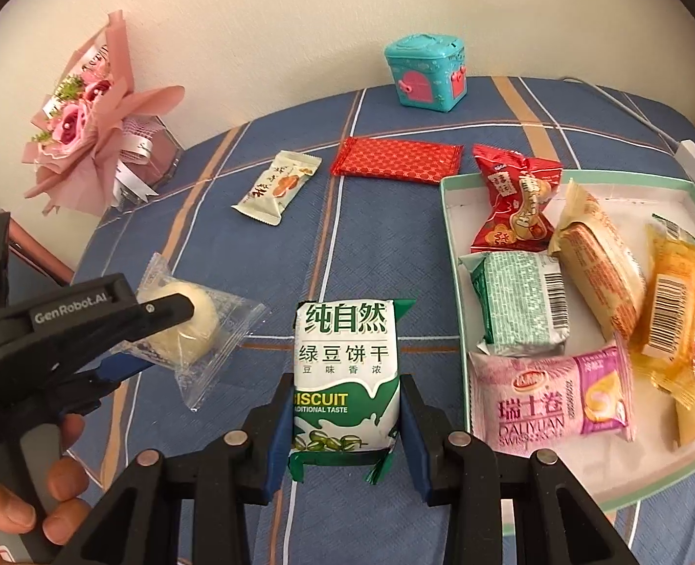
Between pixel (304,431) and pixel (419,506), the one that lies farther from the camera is pixel (419,506).
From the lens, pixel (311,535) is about 5.5 inches away.
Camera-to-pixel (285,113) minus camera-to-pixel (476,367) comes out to 10.9 inches.
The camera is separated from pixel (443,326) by 7.3 inches.
